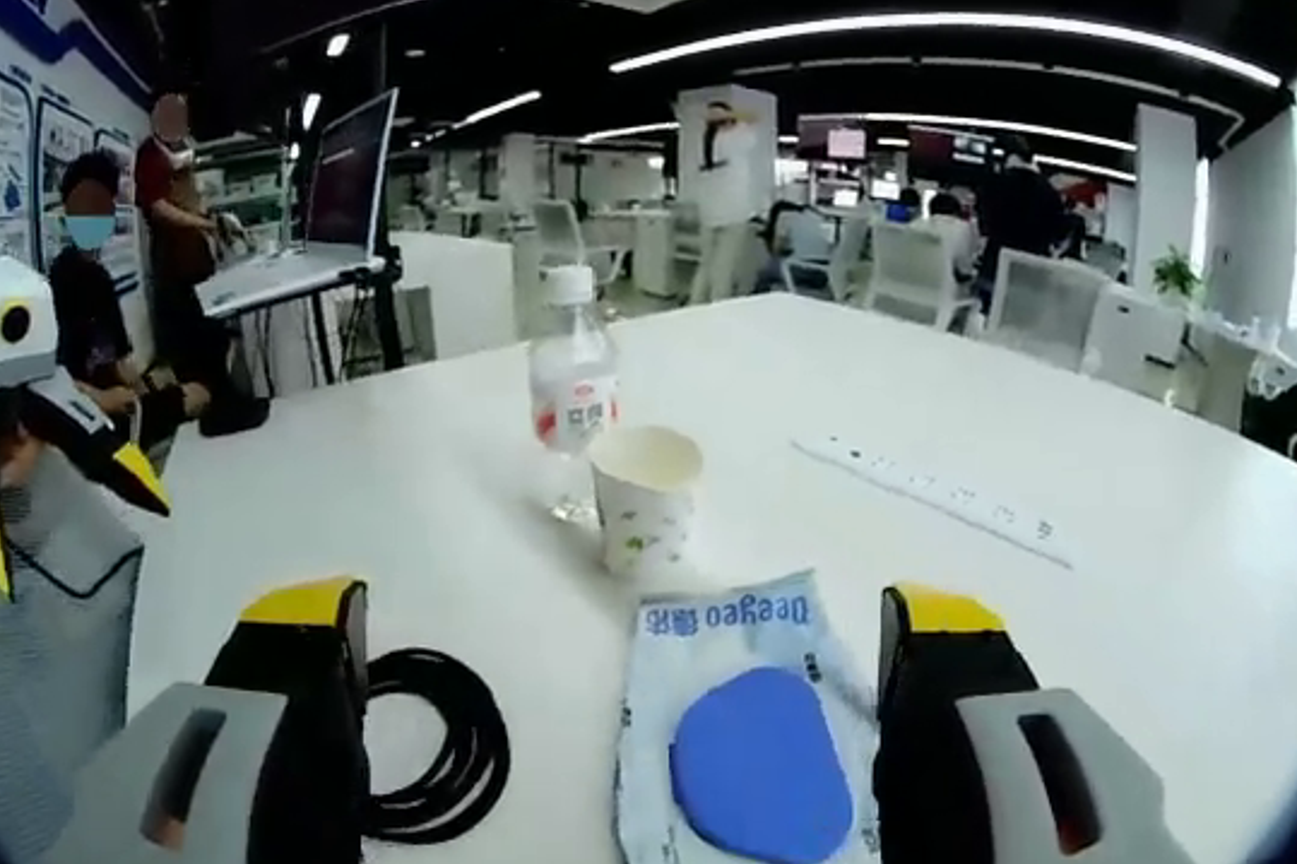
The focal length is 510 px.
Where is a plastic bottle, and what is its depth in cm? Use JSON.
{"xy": [573, 359], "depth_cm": 32.0}
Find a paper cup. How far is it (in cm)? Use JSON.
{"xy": [648, 468], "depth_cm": 29.4}
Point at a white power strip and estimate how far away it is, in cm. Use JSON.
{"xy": [946, 496], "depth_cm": 35.7}
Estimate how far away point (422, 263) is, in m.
1.94
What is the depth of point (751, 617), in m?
0.24
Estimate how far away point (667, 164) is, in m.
5.25
